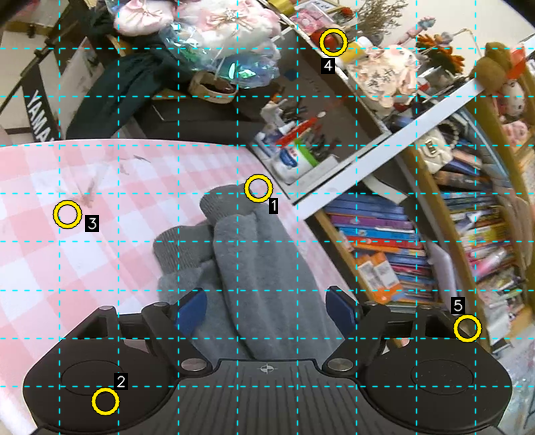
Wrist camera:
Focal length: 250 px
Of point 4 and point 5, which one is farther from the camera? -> point 5
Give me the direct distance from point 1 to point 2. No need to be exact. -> 0.43 metres
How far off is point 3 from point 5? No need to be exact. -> 1.05 metres
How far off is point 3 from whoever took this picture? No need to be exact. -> 0.12 metres
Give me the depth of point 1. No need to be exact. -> 0.45 metres
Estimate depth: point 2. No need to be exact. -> 0.04 metres
